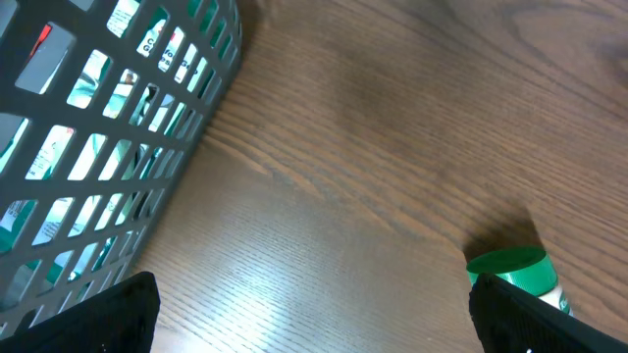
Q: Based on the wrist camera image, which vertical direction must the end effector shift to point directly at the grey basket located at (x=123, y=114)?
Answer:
up
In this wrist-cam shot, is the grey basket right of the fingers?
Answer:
no
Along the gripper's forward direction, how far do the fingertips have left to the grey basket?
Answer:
4.2 inches
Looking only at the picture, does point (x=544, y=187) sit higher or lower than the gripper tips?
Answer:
higher
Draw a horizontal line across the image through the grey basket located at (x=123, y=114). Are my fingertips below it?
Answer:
yes
